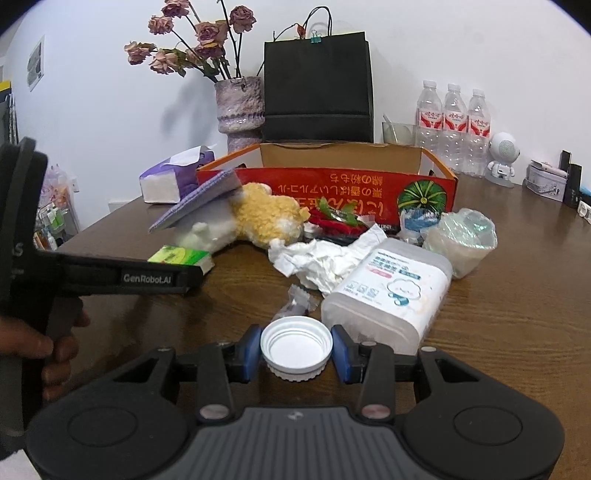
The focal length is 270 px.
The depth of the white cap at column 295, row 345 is 12 centimeters.
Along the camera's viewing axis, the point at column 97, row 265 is 12 centimeters out.
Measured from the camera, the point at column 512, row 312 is 18 centimeters away.
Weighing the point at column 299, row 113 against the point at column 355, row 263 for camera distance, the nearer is the point at column 355, row 263.
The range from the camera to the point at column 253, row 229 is 27 centimeters.
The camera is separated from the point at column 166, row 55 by 45 centimeters.
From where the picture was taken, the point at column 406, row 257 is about 18 centimeters away.
